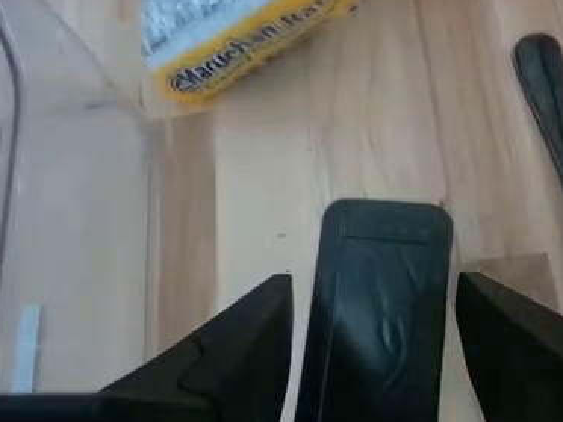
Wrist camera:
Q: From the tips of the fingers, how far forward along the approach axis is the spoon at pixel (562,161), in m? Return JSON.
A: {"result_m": 0.090}
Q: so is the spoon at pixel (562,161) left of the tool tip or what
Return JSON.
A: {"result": false}
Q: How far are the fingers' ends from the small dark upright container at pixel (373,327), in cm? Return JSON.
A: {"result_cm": 0.8}
